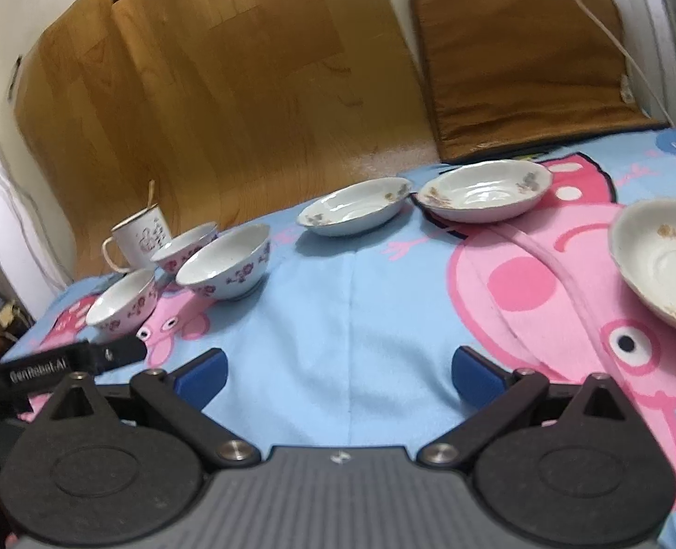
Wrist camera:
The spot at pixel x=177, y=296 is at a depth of 14.0 inches.
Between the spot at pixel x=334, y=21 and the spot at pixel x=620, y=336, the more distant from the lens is the spot at pixel x=334, y=21.
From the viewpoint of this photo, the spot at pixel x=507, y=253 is 8.4 inches away.
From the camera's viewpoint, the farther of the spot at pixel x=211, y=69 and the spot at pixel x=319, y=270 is the spot at pixel x=211, y=69.
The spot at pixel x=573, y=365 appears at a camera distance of 5.1 inches.
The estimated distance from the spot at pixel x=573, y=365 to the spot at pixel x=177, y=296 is 14.4 inches.
